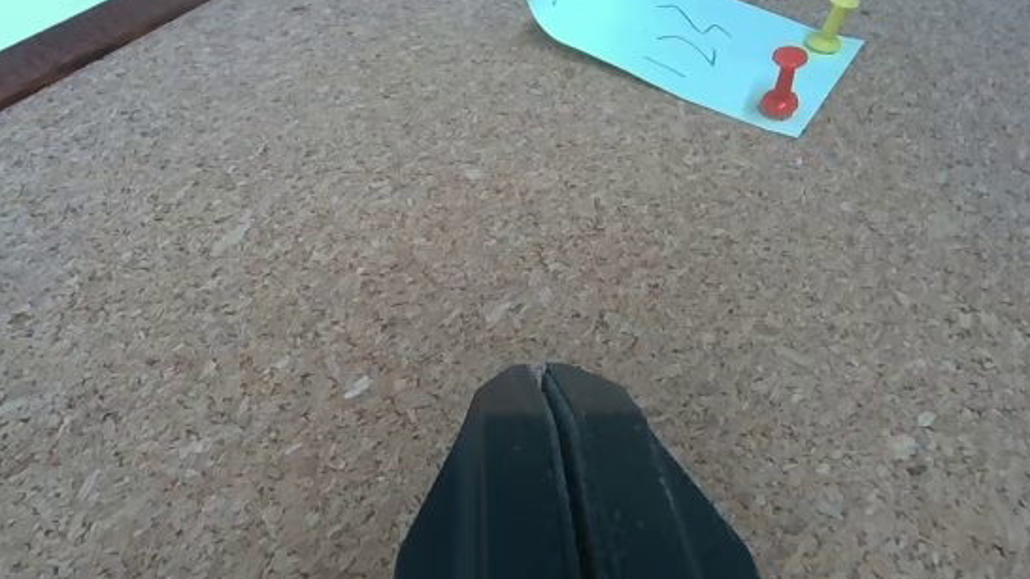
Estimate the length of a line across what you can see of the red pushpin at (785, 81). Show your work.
Physical span ≈ 1.4 cm
Edges: (775, 117), (795, 48)
Span in pixels = sqrt((795 - 775)^2 + (117 - 48)^2) = 72 px
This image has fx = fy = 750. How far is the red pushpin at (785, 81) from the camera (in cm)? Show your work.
Depth = focal length * physical span / span in pixels = 750 * 1.4 / 72 = 14.6 cm
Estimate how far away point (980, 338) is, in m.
0.119
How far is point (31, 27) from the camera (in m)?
0.198
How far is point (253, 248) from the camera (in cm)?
12.9
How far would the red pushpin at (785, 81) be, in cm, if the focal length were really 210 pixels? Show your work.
Depth = focal length * physical span / span in pixels = 210 * 1.4 / 72 = 4.1 cm
